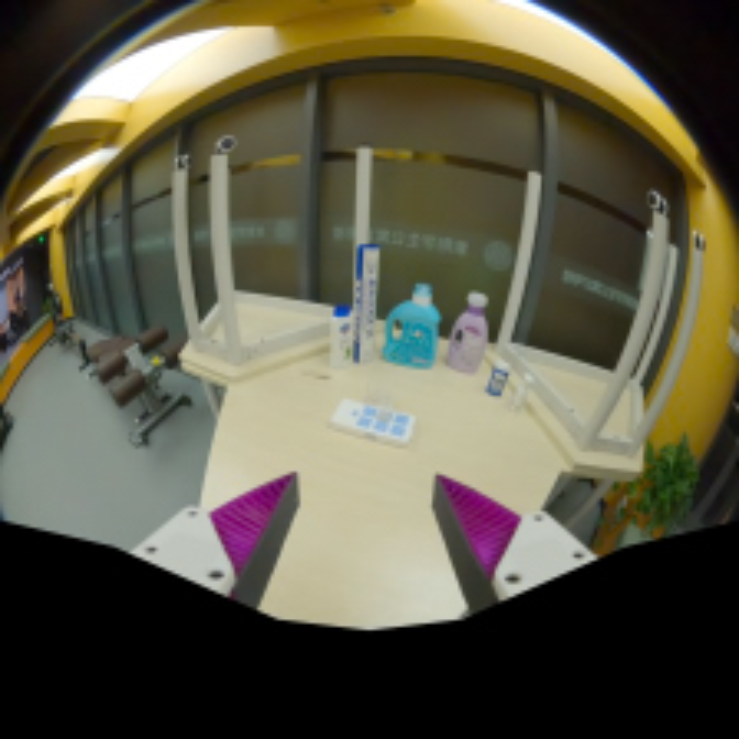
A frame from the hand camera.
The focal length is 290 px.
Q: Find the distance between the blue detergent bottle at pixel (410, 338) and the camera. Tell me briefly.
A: That's 93.2 cm.
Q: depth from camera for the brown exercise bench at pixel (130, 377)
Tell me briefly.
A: Roughly 108.2 cm from the viewpoint.
